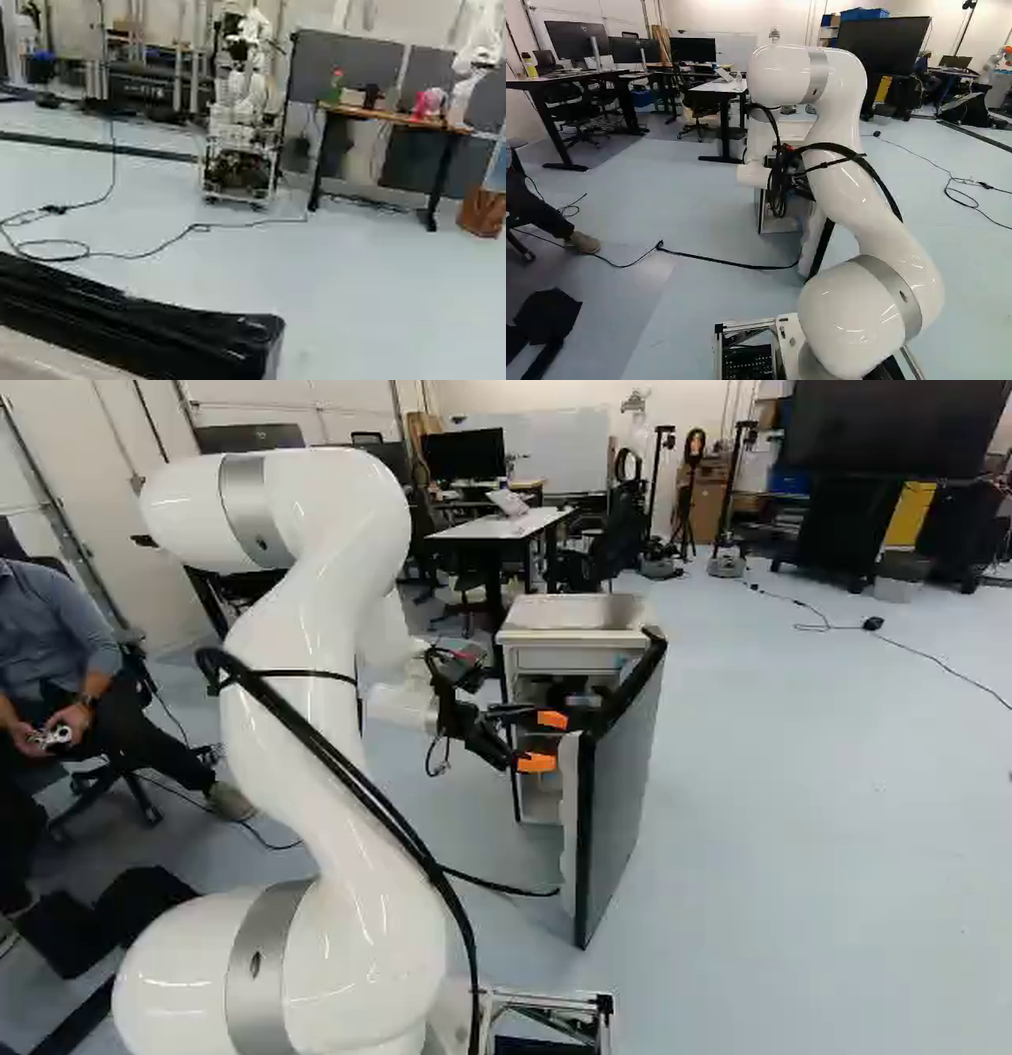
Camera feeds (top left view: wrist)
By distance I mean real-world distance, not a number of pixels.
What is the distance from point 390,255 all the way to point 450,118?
1.12m

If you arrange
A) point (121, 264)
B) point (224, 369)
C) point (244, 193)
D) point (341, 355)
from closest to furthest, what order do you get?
point (224, 369) < point (341, 355) < point (121, 264) < point (244, 193)

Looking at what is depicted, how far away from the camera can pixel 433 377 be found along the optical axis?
1.61m

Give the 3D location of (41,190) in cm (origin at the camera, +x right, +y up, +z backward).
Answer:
(-139.6, -2.1, -323.8)

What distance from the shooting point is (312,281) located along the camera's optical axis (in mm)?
2320

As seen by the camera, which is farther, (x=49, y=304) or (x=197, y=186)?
(x=197, y=186)

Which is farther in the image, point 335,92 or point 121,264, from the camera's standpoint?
point 335,92

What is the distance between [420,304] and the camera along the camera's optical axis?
2197mm

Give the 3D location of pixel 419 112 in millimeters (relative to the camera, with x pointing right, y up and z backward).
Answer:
(1163, 515, -3444)

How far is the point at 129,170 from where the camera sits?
13.129ft

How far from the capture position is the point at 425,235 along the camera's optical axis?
3325mm

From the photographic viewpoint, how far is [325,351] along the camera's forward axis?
170.7 cm

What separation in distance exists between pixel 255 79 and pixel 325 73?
87.3 cm

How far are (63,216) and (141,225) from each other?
1.482 feet

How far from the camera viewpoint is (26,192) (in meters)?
3.16

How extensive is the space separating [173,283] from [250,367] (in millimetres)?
1977

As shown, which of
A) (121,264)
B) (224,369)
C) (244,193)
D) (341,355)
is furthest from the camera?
(244,193)

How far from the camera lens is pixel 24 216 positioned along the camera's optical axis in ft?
8.95

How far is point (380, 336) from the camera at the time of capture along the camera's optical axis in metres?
1.86

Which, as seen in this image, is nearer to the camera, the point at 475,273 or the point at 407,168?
the point at 475,273

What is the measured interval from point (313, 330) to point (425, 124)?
1.95 metres

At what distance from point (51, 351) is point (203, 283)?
1.95 m

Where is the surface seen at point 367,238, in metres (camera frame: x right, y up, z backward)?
(0.756, -0.325, -3.087)
